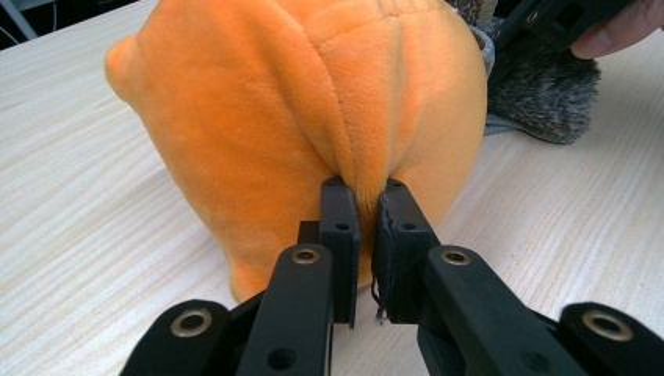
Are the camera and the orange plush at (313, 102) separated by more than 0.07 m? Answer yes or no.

Yes

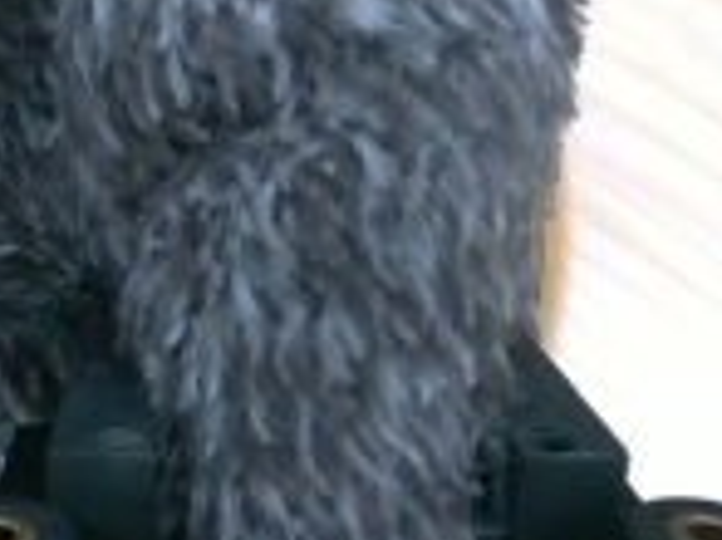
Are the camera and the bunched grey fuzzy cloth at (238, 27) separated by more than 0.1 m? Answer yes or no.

No

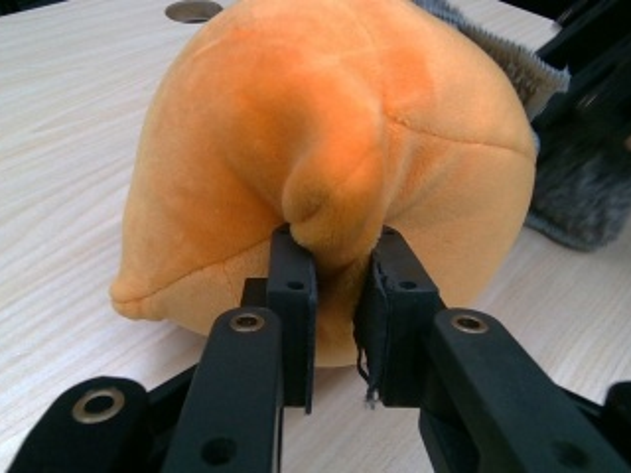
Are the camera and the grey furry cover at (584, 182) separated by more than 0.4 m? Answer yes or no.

No

